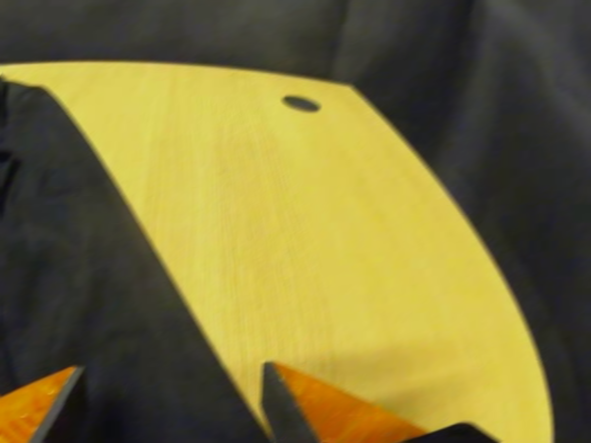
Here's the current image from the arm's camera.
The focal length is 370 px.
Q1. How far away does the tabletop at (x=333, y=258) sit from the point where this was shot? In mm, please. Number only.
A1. 291

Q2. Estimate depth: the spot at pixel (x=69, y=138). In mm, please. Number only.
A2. 312

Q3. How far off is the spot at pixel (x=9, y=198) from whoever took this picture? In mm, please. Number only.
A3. 231

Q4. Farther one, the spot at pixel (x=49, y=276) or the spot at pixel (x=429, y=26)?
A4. spot at pixel (x=429, y=26)

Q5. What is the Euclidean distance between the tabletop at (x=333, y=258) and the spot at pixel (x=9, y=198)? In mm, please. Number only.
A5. 267

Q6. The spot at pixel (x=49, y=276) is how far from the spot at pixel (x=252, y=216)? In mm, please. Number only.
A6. 167

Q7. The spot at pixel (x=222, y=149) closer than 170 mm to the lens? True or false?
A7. False.

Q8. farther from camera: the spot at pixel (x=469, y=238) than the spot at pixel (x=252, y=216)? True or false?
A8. True.

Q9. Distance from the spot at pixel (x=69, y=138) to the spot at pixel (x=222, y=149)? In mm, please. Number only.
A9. 160

